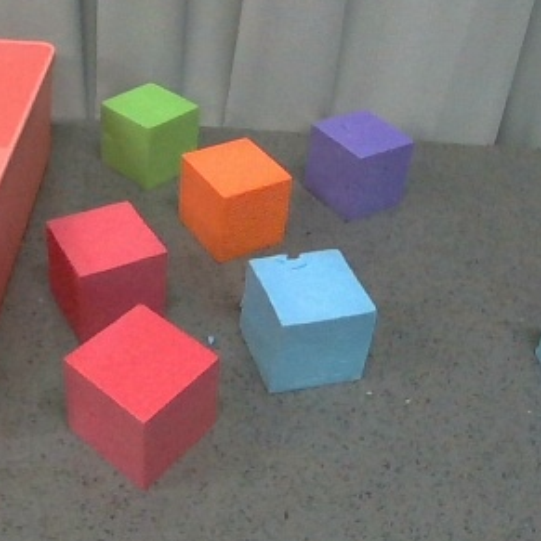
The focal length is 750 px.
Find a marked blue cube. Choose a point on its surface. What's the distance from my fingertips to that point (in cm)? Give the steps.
Where the fingertips would meet: pixel (260, 328), depth ~ 10.2 cm
Marked blue cube: pixel (307, 313), depth ~ 42.3 cm
Ahead = object depth - fingertip depth = 42.3 - 10.2 = 32.1 cm
Right of the fingertips ~ 6.0 cm
Down from the fingertips ~ 5.0 cm
Straight-line distance = sqrt(ahead**2 + right**2 + down**2) = sqrt(32.1**2 + 6.0**2 + 5.0**2) = 33.0 cm
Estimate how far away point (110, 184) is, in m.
0.632
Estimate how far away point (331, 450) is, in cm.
41.5
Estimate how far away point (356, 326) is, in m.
0.429
